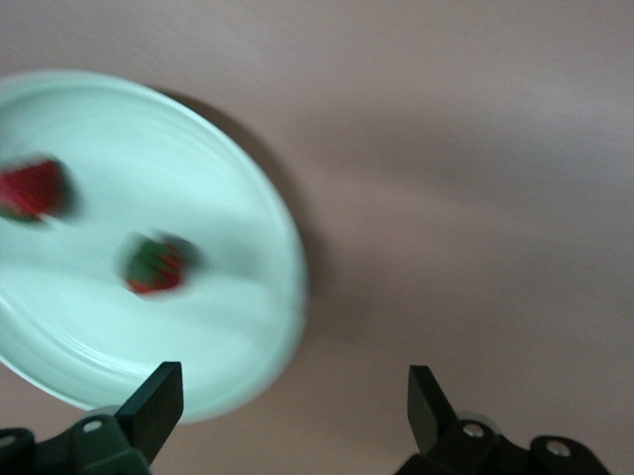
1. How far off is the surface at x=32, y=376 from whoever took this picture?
23.0 centimeters
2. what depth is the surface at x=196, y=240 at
20.9 centimeters
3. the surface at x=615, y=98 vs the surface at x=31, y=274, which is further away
The surface at x=31, y=274
